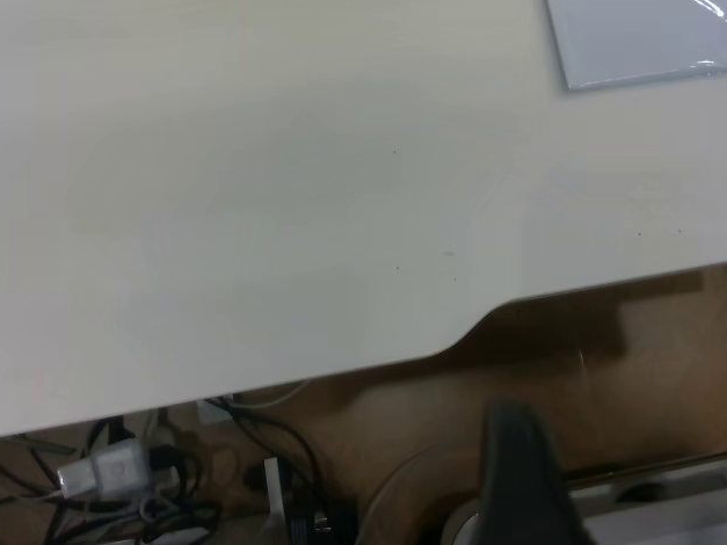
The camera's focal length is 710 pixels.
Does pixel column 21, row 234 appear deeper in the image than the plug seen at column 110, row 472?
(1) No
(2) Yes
1
